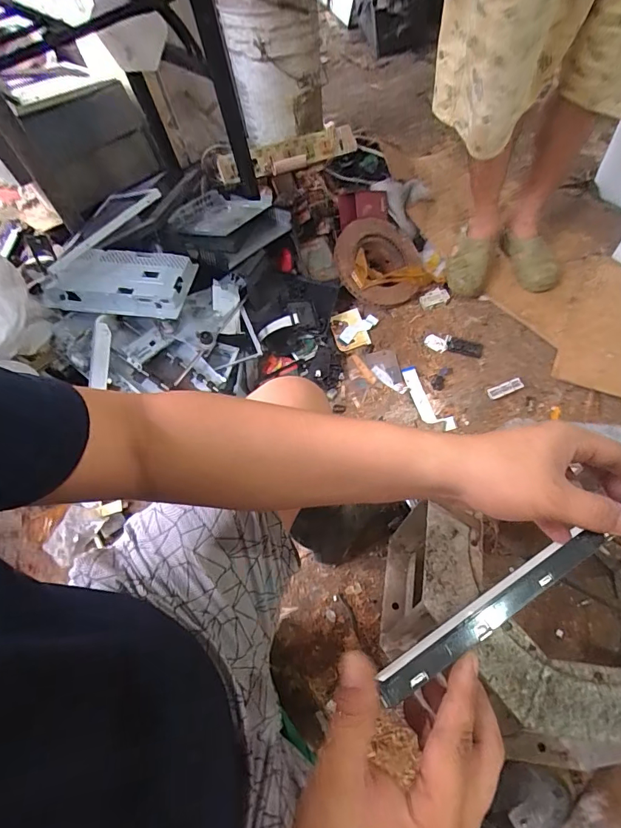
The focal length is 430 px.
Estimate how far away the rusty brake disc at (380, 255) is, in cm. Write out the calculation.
Edge pixels: (377, 217), (378, 308)
Physical span ≈ 25.1 cm
Apparent span = sqrt((378 - 377)^2 + (308 - 217)^2) = 91 px
Depth = focal length * physical span / apparent span = 430 * 25.1 / 91 = 118.6 cm
